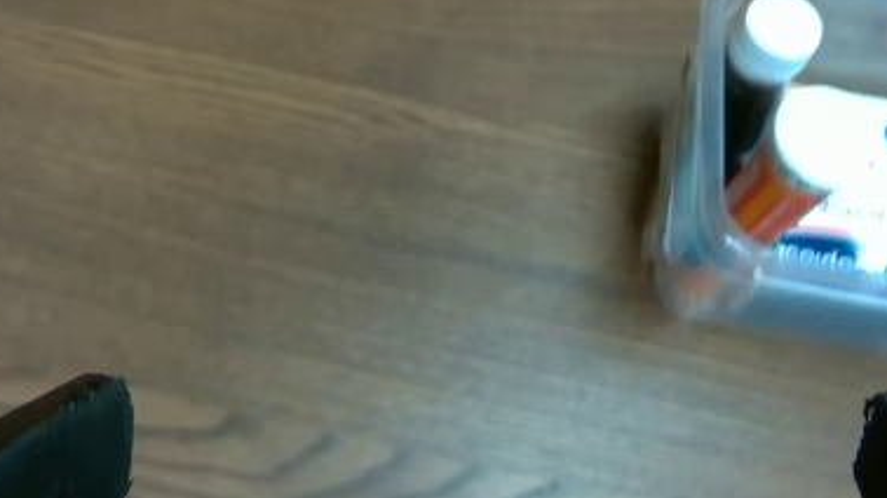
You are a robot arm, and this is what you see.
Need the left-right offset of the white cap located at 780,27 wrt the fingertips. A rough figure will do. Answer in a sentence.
Laterally, the white cap located at 780,27 lies away from the gripper tips by 4 inches to the right.
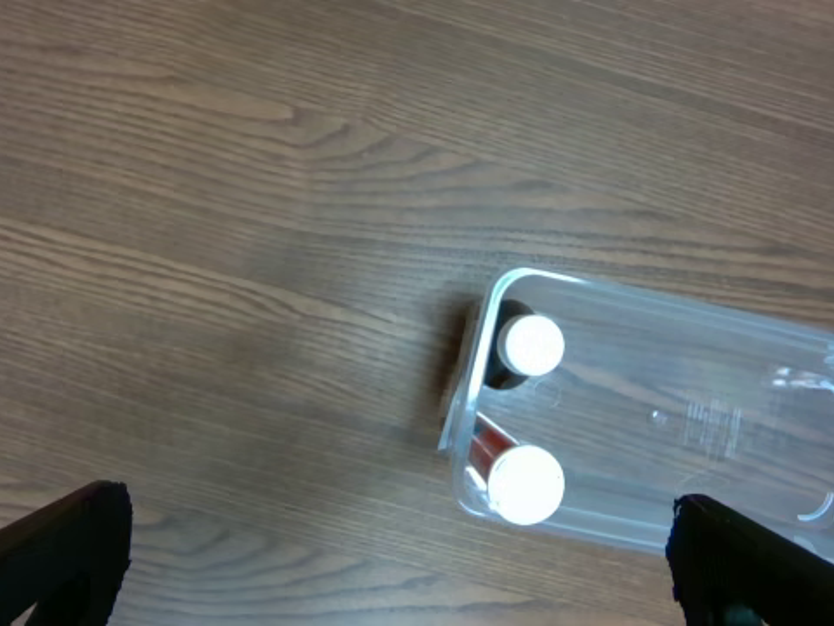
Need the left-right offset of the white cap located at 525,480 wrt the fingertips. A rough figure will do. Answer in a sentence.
Laterally, the white cap located at 525,480 lies away from the gripper tips by 2 inches to the right.
